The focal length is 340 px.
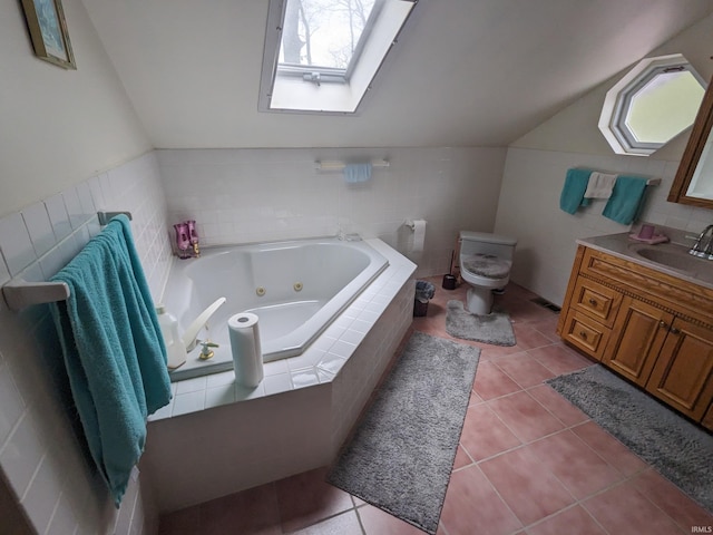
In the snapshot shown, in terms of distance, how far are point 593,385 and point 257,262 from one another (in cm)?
236

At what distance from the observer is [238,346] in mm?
1204

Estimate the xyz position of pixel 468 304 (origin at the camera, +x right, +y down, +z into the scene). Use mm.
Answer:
(943, 314, 2820)

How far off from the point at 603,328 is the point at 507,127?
5.58 feet

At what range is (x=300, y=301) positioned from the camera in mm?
2676

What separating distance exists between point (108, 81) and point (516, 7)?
180 cm

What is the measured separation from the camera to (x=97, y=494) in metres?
0.85

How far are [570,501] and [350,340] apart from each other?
3.74 ft

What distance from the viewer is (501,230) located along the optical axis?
340 cm

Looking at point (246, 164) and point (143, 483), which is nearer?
point (143, 483)

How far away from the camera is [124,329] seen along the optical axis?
0.85 meters

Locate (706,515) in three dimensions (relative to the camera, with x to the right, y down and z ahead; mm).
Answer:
(1420, 1004, 1357)

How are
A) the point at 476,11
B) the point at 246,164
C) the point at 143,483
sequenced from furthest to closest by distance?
the point at 246,164 > the point at 476,11 > the point at 143,483

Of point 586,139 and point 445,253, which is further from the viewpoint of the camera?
point 445,253

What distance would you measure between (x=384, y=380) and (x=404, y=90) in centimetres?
175

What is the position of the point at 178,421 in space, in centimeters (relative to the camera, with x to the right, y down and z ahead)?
(-62, 54, 118)

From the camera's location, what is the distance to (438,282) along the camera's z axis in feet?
10.9

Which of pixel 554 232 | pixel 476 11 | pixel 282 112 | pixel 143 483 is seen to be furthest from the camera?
pixel 554 232

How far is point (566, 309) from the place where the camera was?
2309 millimetres

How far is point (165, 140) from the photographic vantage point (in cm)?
210

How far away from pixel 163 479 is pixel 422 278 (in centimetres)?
264

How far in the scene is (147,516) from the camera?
3.90 ft

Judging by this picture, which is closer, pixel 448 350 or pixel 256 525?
pixel 256 525
